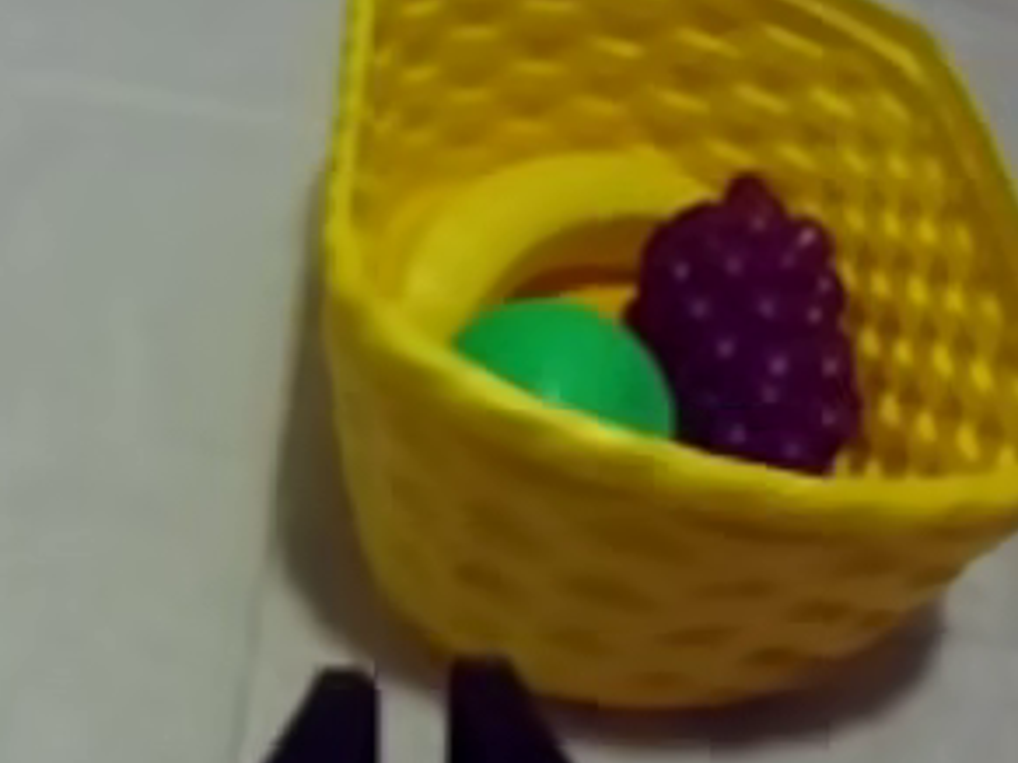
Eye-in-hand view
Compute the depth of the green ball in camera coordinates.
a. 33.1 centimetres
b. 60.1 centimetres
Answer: a
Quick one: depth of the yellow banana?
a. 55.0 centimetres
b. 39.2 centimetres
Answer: b
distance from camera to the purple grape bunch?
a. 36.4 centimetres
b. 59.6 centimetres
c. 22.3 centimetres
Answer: a
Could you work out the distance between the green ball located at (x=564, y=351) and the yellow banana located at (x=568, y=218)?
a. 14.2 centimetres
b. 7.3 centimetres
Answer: b
